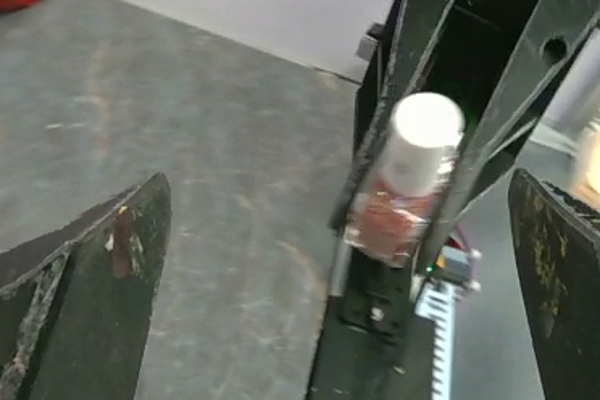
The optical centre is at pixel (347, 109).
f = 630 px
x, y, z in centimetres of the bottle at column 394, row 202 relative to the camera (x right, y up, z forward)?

(1.3, -2.6, 17.5)

